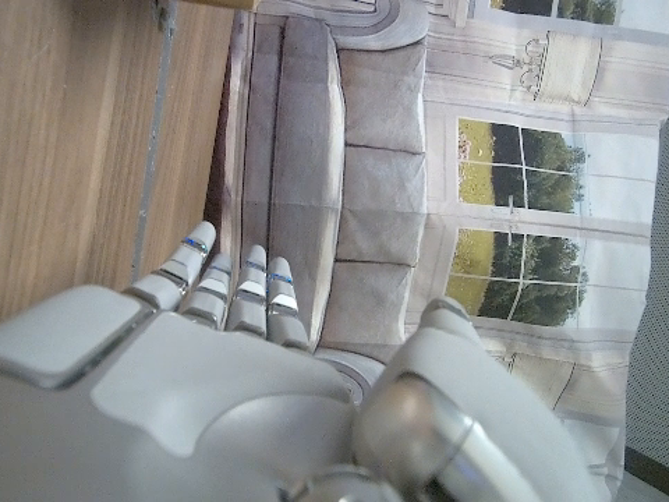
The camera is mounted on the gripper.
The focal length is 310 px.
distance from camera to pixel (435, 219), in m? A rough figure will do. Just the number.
0.57

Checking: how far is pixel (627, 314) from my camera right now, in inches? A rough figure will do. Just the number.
27

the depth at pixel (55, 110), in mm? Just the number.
140

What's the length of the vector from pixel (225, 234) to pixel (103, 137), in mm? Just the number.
349

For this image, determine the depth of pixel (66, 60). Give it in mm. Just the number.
144

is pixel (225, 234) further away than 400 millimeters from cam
Yes

